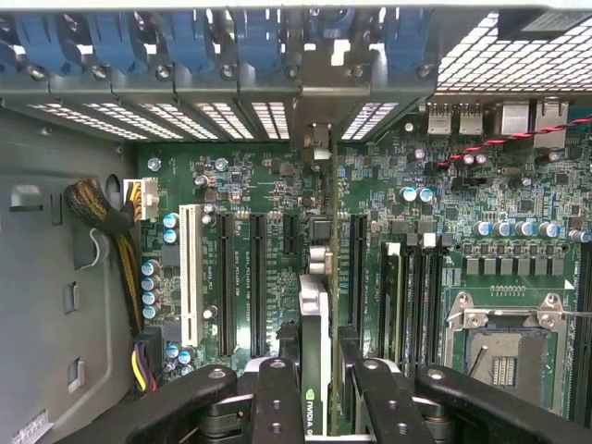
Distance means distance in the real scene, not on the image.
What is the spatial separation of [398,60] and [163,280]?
187 millimetres

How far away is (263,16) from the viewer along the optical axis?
0.097 m

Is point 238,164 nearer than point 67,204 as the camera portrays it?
No

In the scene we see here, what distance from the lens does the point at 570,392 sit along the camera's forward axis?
0.761 feet

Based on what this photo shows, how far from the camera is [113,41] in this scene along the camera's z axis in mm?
100

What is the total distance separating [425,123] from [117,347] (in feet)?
0.744

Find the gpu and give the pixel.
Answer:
[314, 305]

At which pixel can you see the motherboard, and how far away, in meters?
(251, 176), 0.225 meters

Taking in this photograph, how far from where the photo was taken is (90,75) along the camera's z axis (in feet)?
0.373

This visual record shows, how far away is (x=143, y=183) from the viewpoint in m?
0.204

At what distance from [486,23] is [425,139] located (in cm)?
11.2

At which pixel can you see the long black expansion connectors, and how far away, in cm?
(257, 277), 22.9 cm

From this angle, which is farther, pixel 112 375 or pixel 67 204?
pixel 112 375

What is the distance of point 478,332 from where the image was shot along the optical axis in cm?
22.8

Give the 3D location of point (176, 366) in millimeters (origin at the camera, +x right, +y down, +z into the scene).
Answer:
(-76, 89, 231)

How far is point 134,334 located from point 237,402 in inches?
6.35

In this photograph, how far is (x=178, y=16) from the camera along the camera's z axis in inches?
3.82

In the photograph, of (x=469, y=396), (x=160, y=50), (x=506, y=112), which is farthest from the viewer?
(x=506, y=112)

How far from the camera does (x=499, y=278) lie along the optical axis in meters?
0.227

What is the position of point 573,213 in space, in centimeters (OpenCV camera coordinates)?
(17.3, -0.8, 22.4)
